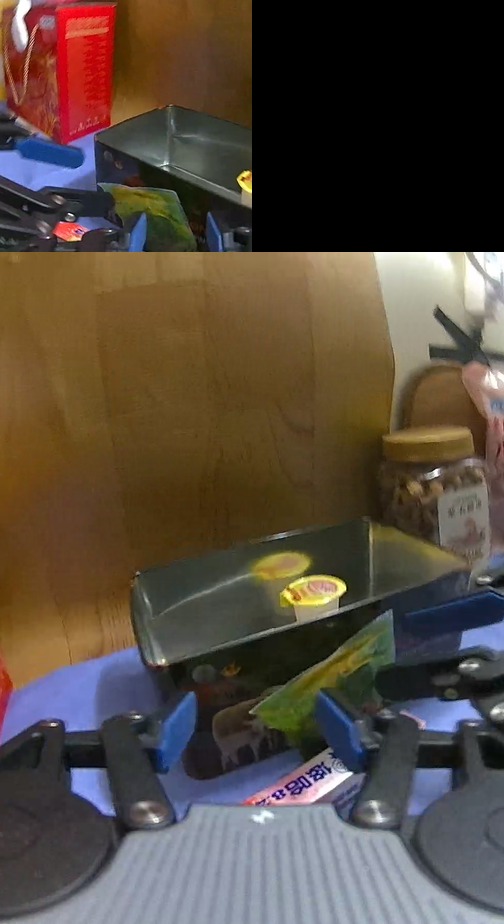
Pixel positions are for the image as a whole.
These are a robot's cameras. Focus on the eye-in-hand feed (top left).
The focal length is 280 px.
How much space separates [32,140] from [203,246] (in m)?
0.146

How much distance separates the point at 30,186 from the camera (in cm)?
32.0

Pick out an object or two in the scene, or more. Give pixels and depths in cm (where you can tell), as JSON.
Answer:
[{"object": "open black tin", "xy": [220, 150]}, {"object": "green snack packet", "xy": [160, 214]}, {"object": "red gift bag", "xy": [69, 70], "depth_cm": 37.6}]

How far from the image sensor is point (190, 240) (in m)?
0.193

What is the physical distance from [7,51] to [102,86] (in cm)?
20.4

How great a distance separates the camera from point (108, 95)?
443 millimetres

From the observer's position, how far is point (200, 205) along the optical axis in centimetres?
18.3

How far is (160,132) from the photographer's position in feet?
0.971

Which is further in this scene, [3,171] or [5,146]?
[3,171]

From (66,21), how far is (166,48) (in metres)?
0.148

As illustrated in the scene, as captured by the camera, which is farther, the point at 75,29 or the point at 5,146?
the point at 75,29

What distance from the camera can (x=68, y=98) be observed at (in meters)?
0.394

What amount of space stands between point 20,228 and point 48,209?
2.5cm

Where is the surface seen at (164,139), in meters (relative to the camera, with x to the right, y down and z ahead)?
(0.040, 0.014, 0.292)

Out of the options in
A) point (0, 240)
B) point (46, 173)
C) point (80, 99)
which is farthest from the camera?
point (80, 99)

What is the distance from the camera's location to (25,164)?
362mm

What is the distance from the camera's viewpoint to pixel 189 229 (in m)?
0.190

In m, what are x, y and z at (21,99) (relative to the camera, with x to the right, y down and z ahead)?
(-0.188, -0.048, 0.480)
